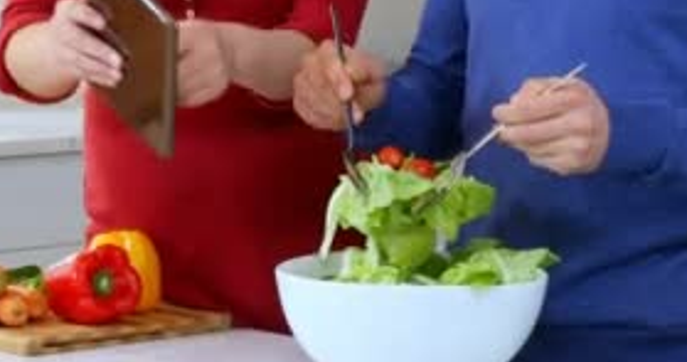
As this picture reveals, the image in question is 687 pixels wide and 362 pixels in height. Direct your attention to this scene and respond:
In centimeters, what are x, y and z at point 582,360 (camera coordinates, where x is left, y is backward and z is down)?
(-24, -247, 18)

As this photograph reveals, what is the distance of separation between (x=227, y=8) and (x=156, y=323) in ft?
1.38

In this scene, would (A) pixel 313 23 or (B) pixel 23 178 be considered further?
(B) pixel 23 178

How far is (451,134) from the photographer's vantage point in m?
2.69

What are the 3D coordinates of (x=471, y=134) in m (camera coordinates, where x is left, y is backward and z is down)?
(-0.13, -2.57, -0.05)

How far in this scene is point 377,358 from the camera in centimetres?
213

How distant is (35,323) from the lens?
244 cm

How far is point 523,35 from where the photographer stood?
8.15 feet

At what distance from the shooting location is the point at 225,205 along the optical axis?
2.74 m

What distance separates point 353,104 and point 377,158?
23 centimetres

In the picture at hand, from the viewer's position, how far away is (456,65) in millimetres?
2666

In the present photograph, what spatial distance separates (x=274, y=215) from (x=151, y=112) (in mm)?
438

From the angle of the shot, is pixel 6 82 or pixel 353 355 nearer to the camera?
pixel 353 355

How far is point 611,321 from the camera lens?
2431mm

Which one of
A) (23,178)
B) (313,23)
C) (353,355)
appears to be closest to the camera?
(353,355)

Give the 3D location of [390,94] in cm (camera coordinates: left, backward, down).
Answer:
(-5, -261, -9)

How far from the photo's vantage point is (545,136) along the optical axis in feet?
7.15

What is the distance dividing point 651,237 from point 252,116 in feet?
1.75

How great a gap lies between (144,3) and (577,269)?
1.72 ft

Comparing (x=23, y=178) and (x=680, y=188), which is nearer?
(x=680, y=188)

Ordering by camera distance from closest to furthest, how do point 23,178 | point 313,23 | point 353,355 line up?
point 353,355
point 313,23
point 23,178

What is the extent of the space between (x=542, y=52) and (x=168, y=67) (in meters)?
0.44

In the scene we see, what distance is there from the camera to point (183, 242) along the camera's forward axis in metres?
2.74
